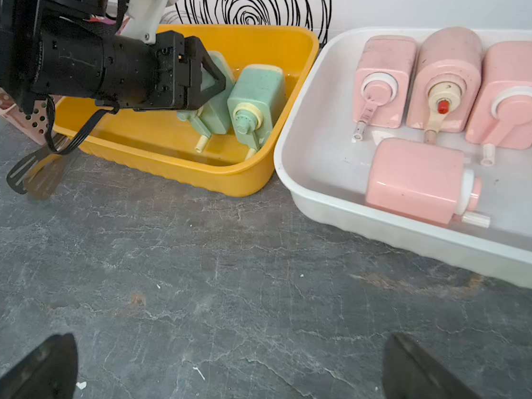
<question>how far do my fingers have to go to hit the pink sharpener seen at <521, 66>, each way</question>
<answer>Right: 10.3 inches, then up: 1.4 inches, then forward: 9.2 inches.</answer>
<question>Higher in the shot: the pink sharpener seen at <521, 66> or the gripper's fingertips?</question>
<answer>The pink sharpener seen at <521, 66>.</answer>
